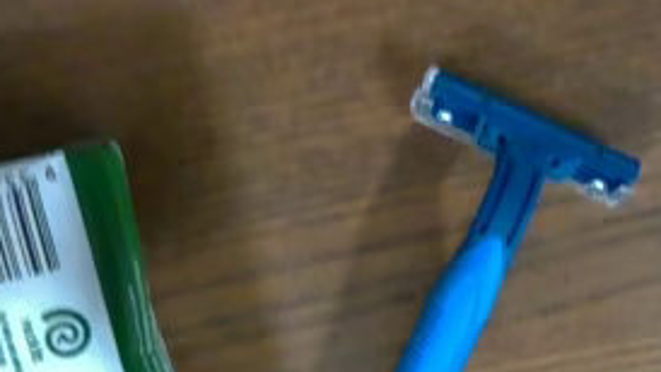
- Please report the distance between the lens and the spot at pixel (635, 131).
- about 0.142 meters
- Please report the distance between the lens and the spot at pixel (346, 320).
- about 0.156 meters
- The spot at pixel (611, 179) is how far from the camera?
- about 0.140 meters
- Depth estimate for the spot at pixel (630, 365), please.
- about 0.150 meters
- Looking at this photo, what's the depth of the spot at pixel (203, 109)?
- about 0.153 meters
